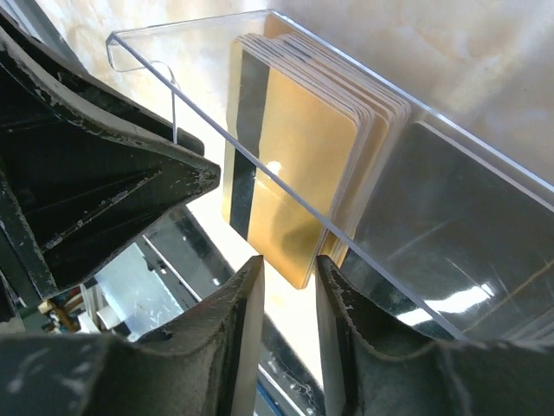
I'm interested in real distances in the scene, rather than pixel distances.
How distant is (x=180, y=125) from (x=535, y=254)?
20.0 cm

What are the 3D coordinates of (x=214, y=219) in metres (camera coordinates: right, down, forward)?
(-0.043, 0.008, 0.265)

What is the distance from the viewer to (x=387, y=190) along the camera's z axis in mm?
123

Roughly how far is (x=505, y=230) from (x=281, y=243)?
0.081 m

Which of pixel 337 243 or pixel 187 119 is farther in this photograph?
pixel 187 119

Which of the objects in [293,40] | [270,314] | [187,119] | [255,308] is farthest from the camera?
[270,314]

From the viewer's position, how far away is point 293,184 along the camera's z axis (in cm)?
12.8

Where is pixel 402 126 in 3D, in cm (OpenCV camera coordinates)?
(4.0, -2.6, 11.5)

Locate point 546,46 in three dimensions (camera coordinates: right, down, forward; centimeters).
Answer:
(6.4, -3.9, 8.5)

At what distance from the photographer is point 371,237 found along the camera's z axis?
12.9cm

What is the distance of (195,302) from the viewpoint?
365mm

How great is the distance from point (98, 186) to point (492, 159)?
0.124 metres

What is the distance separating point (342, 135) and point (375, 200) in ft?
0.092

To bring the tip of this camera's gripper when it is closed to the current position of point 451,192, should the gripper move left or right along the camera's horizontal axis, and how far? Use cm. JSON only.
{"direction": "right", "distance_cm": 4.8}

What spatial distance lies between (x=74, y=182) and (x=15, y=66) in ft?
0.127

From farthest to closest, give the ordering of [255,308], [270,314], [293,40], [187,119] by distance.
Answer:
[270,314]
[187,119]
[293,40]
[255,308]

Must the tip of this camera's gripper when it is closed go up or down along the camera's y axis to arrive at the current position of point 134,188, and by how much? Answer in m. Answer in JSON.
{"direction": "up", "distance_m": 0.028}

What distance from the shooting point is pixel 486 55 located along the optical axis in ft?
0.313

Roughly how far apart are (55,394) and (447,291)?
114 millimetres

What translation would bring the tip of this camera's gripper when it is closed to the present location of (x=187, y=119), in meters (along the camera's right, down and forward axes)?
(-0.058, -0.074, 0.077)

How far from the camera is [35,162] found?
10.8 cm

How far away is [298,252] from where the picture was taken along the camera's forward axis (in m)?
0.150

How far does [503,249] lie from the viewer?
10.6 centimetres

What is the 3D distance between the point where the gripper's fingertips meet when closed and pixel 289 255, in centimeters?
0.5

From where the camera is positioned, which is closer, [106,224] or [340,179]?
[340,179]

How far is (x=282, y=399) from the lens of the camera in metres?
0.324

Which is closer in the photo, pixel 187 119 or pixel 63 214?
pixel 63 214
